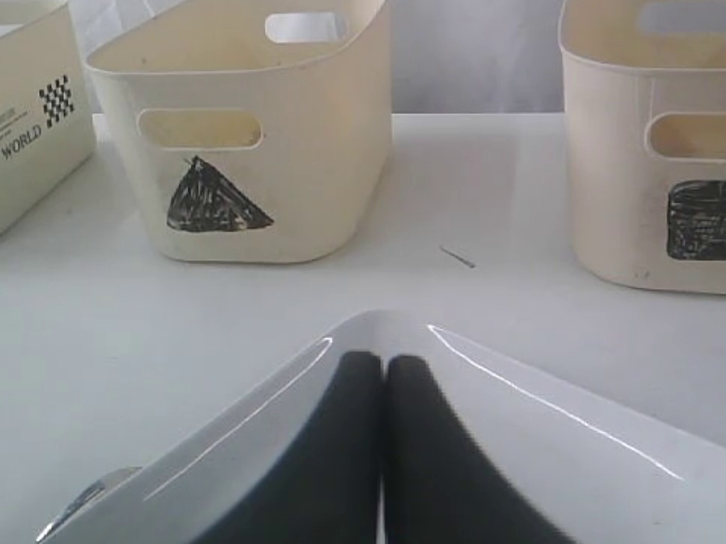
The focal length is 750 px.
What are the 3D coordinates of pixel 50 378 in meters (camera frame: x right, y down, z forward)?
(-0.192, 0.064, 0.476)

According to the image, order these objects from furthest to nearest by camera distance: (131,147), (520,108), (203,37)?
(520,108)
(203,37)
(131,147)

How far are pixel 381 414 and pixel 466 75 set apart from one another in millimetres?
738

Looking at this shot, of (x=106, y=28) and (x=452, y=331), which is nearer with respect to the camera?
(x=452, y=331)

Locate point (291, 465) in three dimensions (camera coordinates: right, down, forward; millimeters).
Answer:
(-8, 22, 87)

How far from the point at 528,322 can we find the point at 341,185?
0.165m

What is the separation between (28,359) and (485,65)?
523mm

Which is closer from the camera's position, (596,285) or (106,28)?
(596,285)

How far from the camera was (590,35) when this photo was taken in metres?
0.568

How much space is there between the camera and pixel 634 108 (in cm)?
39.9

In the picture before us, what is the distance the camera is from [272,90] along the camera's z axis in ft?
1.490

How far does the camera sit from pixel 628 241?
45.7 cm

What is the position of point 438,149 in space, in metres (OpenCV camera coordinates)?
(0.072, -0.116, 0.699)

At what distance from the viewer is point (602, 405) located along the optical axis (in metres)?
0.359

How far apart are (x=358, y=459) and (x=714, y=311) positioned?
1.401ft

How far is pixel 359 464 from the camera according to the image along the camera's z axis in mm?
85

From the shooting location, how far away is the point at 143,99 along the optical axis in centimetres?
47.1

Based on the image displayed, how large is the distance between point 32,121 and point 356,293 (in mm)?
352

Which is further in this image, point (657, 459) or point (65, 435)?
point (65, 435)

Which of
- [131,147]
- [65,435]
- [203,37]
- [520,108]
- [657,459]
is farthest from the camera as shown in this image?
[520,108]

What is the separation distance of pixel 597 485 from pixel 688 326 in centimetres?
14.9

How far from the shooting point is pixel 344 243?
0.566 meters

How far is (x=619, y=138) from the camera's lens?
416 mm
